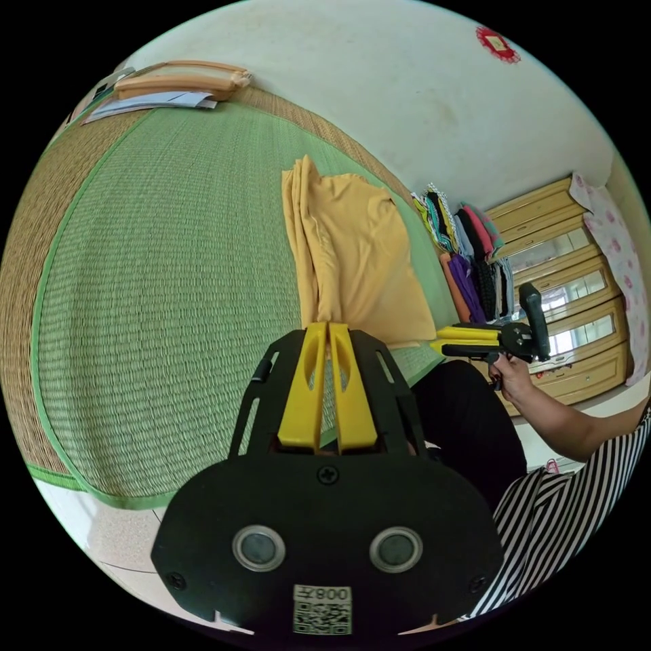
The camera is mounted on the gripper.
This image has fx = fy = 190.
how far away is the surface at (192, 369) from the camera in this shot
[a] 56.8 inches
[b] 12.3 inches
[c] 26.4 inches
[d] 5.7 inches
[d] 5.7 inches

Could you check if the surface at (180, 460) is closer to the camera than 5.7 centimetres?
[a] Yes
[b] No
[b] No

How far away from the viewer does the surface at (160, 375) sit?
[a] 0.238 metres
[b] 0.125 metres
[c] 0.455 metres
[b] 0.125 metres

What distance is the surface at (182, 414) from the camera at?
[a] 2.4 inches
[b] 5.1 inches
[b] 5.1 inches

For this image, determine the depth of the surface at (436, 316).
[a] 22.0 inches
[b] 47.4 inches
[a] 22.0 inches

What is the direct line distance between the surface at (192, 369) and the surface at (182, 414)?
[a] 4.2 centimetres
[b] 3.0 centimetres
[a] 4.2 centimetres

